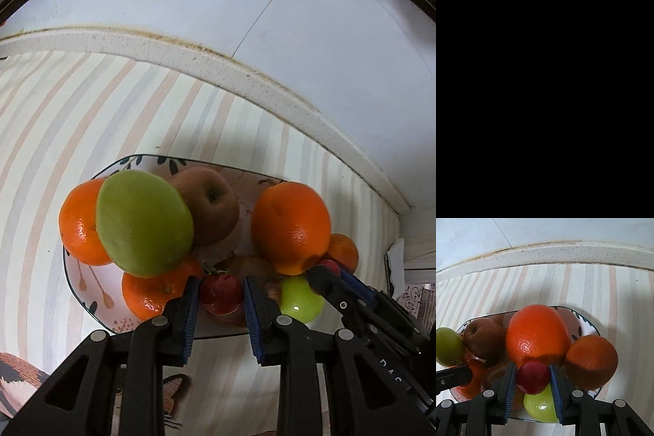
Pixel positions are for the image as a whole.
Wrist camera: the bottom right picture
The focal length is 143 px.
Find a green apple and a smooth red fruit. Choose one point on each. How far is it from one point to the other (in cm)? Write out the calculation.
Green apple: at (539, 406), depth ≈ 12.7 cm
Smooth red fruit: at (532, 377), depth ≈ 10.9 cm
Difference across the image ≈ 4.0 cm
Depth difference = 12.7 − 10.9 = 1.8 cm
Total distance = √(difference across the image² + depth difference²) = √(4.0² + 1.8²) = 4.4 cm
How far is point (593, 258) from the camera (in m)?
0.227
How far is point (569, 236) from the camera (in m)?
0.212
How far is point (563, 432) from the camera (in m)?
0.158
